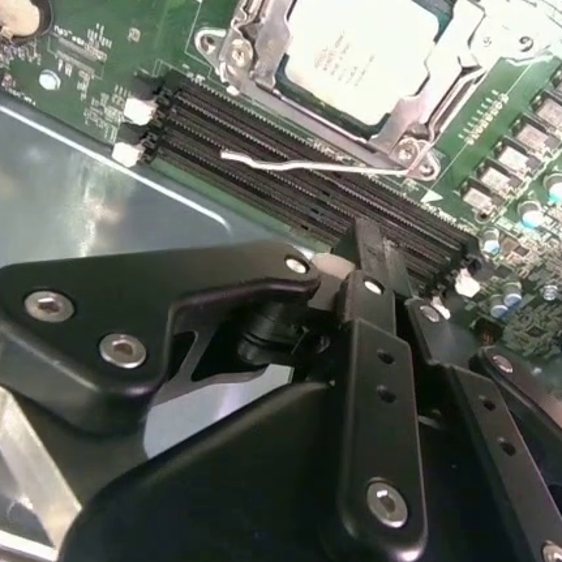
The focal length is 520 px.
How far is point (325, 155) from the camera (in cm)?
20.9
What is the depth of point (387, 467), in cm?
6.8
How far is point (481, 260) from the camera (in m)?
0.214
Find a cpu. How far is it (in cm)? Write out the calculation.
Position in the image: (342, 42)
Edge pixels: (298, 4), (419, 85)
Span in pixels = √((419 − 298)² + (85 − 4)²) = 146 px
Real span ≈ 4.9 cm
Depth = focal length × real span ÷ span in pixels = 520 × 4.9 ÷ 146 = 17.5 cm
